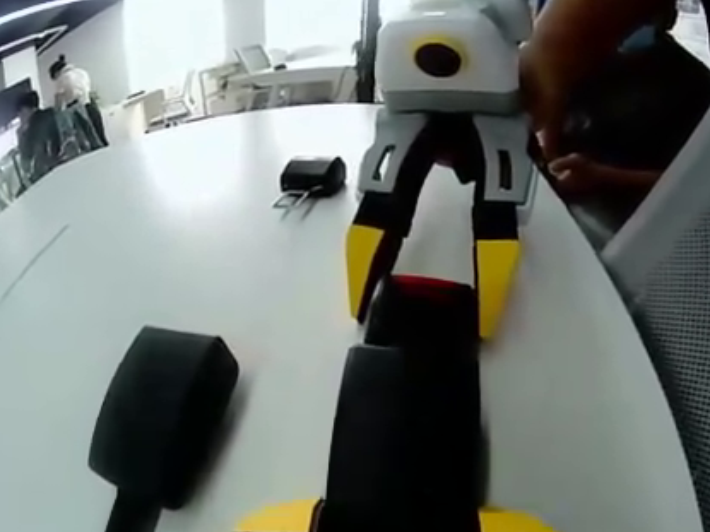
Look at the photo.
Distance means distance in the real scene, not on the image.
<question>What's the distance between pixel (101, 312) and pixel (283, 48)?</question>
<answer>About 4.932 metres, straight-line.</answer>
<question>What's the camera depth reading for pixel (115, 449)?</question>
<answer>That's 0.103 metres.</answer>
<question>In terms of depth, which comes first from the camera: pixel (221, 472) or pixel (250, 204)?</question>
<answer>Pixel (221, 472), I think.</answer>
<question>Which is further off, pixel (298, 122) or pixel (101, 312)?</question>
<answer>Pixel (298, 122), it's more distant.</answer>
<question>What's the z-distance of pixel (283, 48) from the camera?</question>
<answer>I'd estimate 4.094 metres.</answer>
<question>Tell me how far into the scene pixel (572, 295) sits, measured from the camera.</question>
<answer>0.195 metres or so.</answer>
<question>Distance, pixel (298, 122) to pixel (572, 295)?</question>
<answer>Close to 0.464 metres.</answer>
